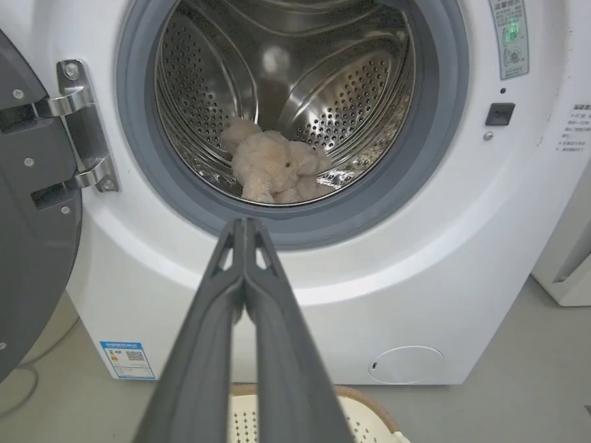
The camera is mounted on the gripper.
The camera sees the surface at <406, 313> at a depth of 45.7 cm.
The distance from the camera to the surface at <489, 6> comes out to 27.5 cm.
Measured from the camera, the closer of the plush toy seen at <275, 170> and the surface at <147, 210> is the surface at <147, 210>.
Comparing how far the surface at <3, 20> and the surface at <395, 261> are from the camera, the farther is the surface at <395, 261>.
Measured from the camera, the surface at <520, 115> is 33.0 cm away.
